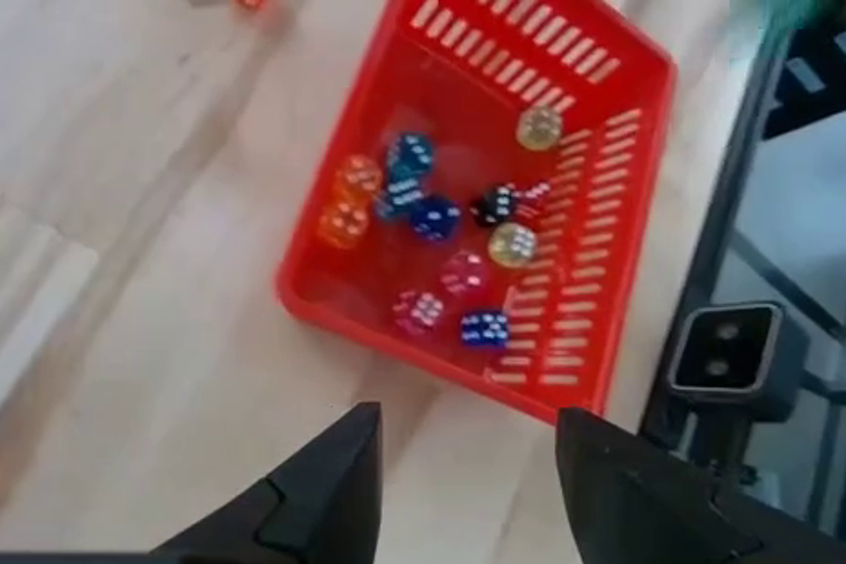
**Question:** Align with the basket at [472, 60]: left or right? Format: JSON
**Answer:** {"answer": "right"}

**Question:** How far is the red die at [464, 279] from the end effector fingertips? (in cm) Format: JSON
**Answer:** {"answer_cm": 12.2}

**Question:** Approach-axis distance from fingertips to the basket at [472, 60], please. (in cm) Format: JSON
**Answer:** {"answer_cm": 17.2}

